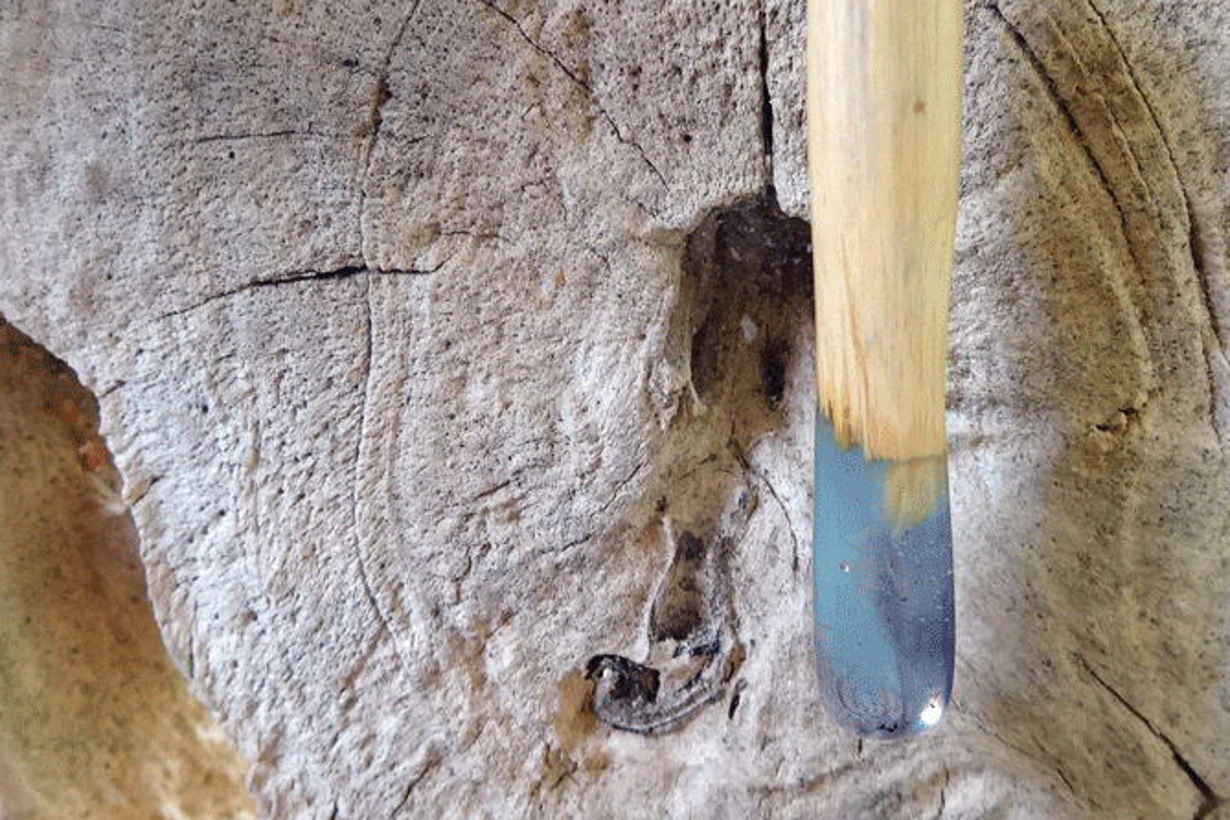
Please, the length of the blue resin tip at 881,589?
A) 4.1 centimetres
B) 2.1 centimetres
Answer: B
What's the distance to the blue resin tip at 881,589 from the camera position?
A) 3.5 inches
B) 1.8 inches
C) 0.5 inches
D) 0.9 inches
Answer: A
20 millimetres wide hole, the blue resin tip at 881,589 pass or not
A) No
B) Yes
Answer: B
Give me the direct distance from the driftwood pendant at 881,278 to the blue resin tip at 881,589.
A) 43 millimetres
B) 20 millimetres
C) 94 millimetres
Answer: B
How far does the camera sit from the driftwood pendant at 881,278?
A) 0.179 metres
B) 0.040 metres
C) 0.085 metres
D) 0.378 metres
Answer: C
